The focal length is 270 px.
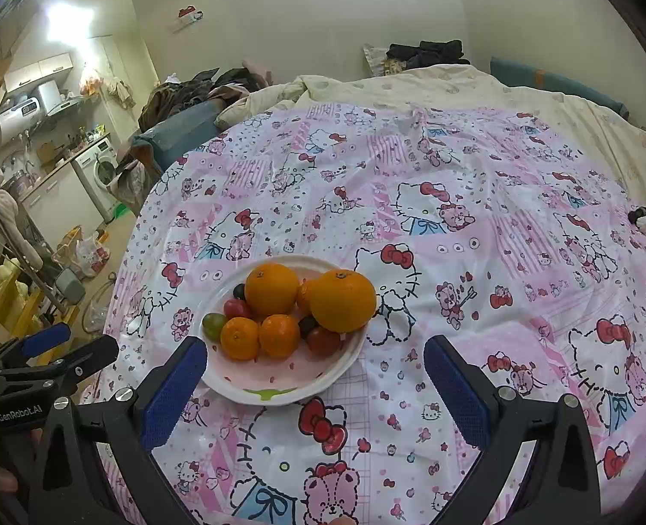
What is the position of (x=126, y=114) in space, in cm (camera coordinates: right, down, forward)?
(-223.0, -170.5, 203.7)

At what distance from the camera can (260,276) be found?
28.1 centimetres

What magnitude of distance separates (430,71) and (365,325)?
4.244 ft

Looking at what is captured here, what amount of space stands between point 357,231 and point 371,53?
1450mm

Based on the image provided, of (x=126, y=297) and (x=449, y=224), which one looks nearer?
(x=449, y=224)

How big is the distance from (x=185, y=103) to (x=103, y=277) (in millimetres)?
1369

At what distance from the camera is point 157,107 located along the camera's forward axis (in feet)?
2.344

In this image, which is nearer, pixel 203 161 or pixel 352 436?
pixel 352 436

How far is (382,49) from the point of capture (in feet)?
3.770

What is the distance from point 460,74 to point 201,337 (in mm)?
1371

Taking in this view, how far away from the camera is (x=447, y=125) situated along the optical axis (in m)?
0.548

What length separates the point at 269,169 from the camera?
56.6 cm

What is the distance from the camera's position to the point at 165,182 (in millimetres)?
495

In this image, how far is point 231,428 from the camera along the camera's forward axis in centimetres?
20.6

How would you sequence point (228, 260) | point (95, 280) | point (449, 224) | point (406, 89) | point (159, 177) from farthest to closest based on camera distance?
point (95, 280) → point (406, 89) → point (159, 177) → point (228, 260) → point (449, 224)

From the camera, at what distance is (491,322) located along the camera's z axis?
0.234 metres

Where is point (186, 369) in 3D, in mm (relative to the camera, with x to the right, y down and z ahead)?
(-54, 43, 89)

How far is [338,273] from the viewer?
0.780ft

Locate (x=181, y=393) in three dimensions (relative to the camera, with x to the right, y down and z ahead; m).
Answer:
(-0.054, 0.050, 0.082)

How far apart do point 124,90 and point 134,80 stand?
408 millimetres

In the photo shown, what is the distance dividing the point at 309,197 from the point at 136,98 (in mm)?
3345

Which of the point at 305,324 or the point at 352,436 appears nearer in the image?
the point at 352,436

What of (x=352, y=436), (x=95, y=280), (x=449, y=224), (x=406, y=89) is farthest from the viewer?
(x=95, y=280)
